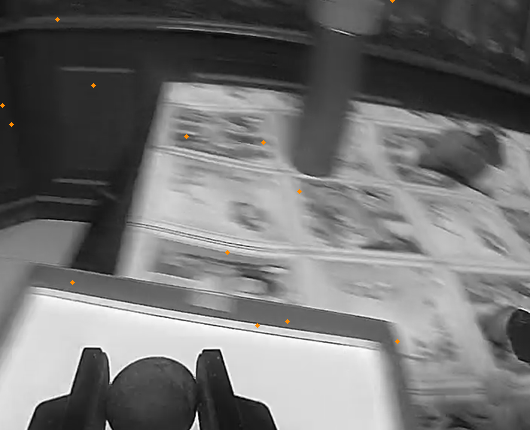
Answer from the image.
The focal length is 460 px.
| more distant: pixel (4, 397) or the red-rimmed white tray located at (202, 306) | red-rimmed white tray located at (202, 306) |
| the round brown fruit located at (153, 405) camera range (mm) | 103 |
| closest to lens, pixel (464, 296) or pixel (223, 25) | pixel (464, 296) |
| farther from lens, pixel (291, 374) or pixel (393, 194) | pixel (393, 194) |
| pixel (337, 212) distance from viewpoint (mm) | 492 |
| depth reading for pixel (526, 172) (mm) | 685 |
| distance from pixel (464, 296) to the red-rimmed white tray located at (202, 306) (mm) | 258 |
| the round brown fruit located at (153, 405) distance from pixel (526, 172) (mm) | 757 |
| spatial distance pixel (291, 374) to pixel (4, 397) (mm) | 182 |
